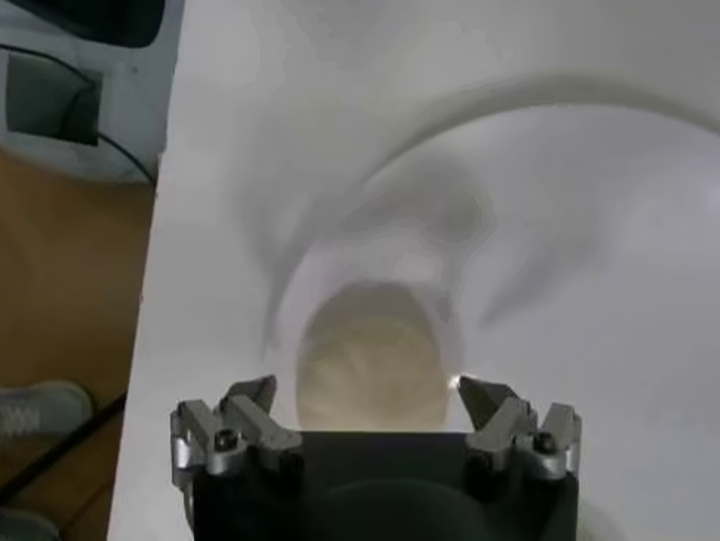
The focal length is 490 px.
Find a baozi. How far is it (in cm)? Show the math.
Location: (371, 355)
Edges: (300, 356), (440, 356)
Size in the image = 440 - 300 = 140 px
Actual size ≈ 7.2 cm
Depth = focal length × actual size / size in the image = 490 × 7.2 / 140 = 25.2 cm
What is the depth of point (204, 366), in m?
0.279
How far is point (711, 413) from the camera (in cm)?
25.9
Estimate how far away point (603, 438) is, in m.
0.265
